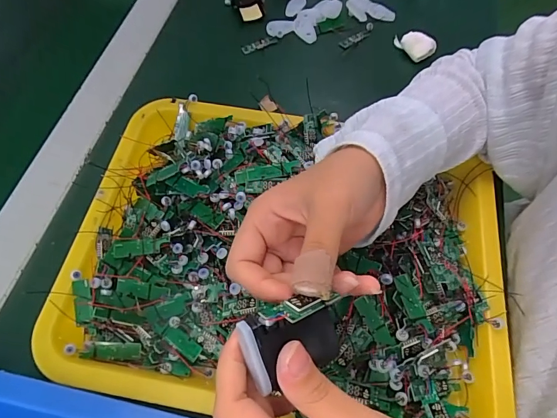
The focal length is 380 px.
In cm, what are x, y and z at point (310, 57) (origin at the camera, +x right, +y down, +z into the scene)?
(3.8, -17.9, 46.7)

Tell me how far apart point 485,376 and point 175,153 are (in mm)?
298

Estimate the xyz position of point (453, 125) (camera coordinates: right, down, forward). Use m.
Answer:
(0.128, -0.061, 0.288)

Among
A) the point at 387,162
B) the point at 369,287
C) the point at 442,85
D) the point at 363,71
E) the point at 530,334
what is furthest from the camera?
the point at 363,71

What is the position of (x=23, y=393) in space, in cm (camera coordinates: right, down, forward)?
(-16.3, 11.8, 23.4)

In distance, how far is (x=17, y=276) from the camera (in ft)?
1.020

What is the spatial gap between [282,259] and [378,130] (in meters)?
0.098

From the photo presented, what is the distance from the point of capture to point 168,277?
29.0 centimetres

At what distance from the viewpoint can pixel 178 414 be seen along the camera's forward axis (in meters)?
0.234

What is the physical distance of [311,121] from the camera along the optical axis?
1.116 ft

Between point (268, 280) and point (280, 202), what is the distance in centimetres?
4.4

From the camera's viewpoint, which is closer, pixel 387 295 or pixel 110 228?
pixel 387 295

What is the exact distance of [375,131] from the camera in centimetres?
23.5

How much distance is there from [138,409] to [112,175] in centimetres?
18.9

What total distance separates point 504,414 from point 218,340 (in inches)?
7.75

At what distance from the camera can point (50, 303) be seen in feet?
0.879

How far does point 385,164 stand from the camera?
220mm

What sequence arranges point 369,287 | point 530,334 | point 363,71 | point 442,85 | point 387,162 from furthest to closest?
1. point 363,71
2. point 442,85
3. point 530,334
4. point 387,162
5. point 369,287

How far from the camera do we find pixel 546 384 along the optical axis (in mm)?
251

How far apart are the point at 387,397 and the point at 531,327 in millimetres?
106

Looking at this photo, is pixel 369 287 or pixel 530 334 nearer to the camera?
pixel 369 287

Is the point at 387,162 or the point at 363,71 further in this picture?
the point at 363,71

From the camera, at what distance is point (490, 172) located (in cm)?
33.7
